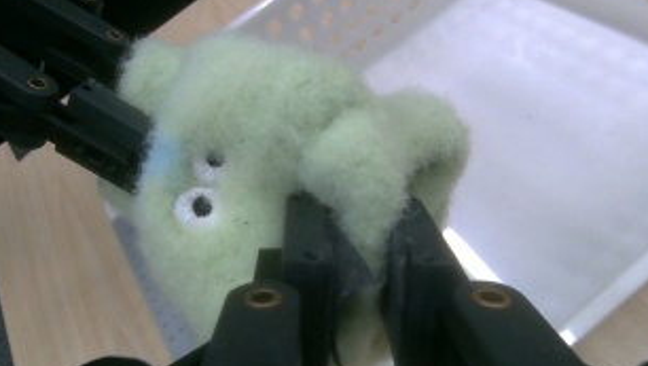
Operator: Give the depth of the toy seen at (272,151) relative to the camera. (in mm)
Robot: About 88 millimetres from the camera.
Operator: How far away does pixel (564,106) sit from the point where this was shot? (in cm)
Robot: About 25.4 centimetres.
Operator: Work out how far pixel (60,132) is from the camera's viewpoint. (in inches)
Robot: Roughly 5.0 inches.
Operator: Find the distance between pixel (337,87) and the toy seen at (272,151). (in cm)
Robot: Straight line: 1.7 centimetres.
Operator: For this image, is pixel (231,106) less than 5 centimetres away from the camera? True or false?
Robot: false
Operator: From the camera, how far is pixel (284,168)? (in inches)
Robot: I'd say 3.5 inches.
